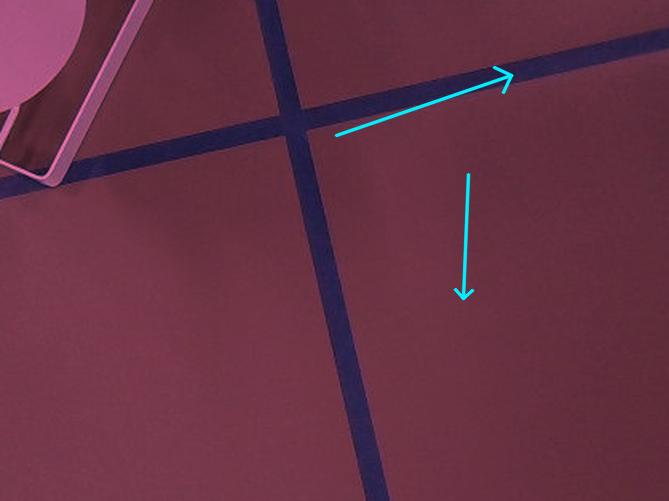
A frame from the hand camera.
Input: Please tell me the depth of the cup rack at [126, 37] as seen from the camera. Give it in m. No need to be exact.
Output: The depth is 0.34 meters.
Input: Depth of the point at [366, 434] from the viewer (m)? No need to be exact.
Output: Roughly 0.32 meters.
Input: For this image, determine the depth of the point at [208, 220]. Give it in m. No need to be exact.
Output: Close to 0.33 meters.
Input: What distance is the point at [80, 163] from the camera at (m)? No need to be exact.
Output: It's roughly 0.34 meters from the lens.
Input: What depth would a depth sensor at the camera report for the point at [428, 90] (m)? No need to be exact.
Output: Close to 0.34 meters.
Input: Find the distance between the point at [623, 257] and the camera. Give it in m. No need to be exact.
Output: 0.33 meters or so.
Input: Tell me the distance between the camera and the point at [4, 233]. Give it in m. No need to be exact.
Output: 0.33 meters, roughly.
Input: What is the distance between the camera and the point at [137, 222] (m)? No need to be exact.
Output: Somewhere near 0.33 meters.
